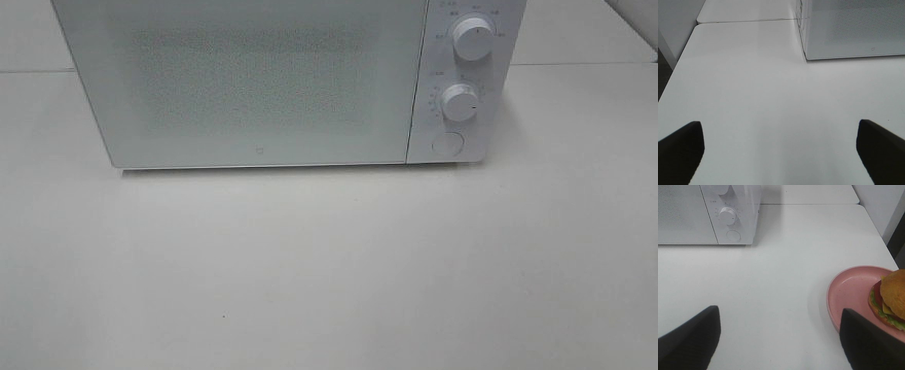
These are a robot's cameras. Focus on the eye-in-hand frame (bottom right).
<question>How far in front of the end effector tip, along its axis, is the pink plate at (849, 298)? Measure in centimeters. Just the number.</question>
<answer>25.0</answer>
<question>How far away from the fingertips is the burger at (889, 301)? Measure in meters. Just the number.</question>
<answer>0.282</answer>
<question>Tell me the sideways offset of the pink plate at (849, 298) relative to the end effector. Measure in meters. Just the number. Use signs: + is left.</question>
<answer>-0.145</answer>
